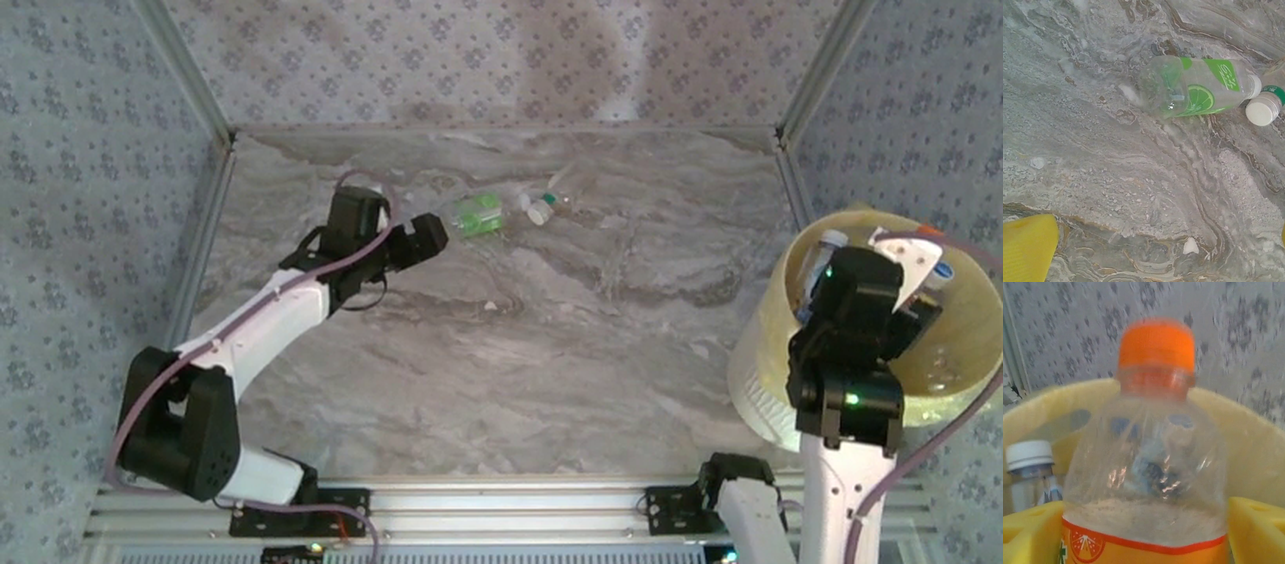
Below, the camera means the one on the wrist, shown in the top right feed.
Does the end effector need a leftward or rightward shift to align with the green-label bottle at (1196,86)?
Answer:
In the photo, the green-label bottle at (1196,86) is found to the right of the gripper.
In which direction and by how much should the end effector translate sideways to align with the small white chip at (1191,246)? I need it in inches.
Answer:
I need to move sideways to line up with the small white chip at (1191,246), and the move is 1.0 inches right.
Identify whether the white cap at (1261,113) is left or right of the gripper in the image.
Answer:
Compared with the jaws, the white cap at (1261,113) is off to the right.
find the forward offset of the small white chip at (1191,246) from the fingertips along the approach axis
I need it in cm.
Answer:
Counting only the direction the gripper points, the small white chip at (1191,246) is ahead of the jaw tips by 11.2 centimetres.
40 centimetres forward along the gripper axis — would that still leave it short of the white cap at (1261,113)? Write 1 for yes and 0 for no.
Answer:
0
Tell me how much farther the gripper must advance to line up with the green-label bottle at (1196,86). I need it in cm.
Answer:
Along the gripper's pointing direction, the green-label bottle at (1196,86) lies ahead of the fingertips by 15.6 centimetres.
